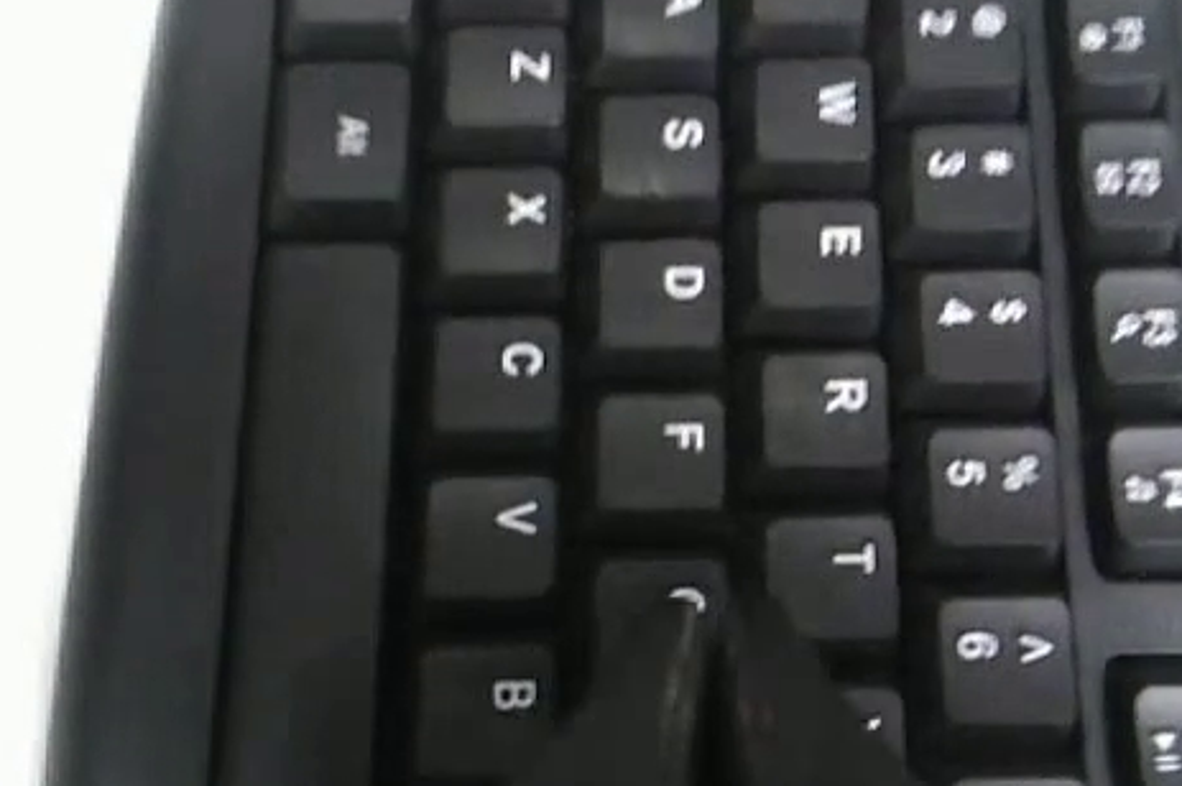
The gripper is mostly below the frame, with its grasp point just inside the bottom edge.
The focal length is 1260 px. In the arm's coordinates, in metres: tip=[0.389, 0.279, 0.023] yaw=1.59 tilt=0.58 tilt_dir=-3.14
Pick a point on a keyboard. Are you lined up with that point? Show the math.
Keyboard: at (636, 223)
Going straight down, the gripper lands at: (704, 747)
Gap right in the picture ≈ -0.009 m
Gap up in the picture ≈ 0.061 m
Picture right, in the arm's axes = (cos(yaw), sin(yaw)) = (cos(1.59), sin(1.59)) = (-0.019, 1.000)
Picture up, in the arm's axes = (-sin(yaw), cos(yaw)) = (-1.000, -0.019)
Move = gap right × picture right + gap up × picture up = -0.009 × (-0.019, 1.000) + 0.061 × (-1.000, -0.019) = (-0.061, -0.010) m
Goal = tip + move = (0.389, 0.279) + (-0.061, -0.010) = (0.328, 0.269) m
Length of the move = √((-0.061)² + (-0.010)²) = 0.062 m
Lined up (within 0.02 m)? 0.062 ≥ 0.02, so no
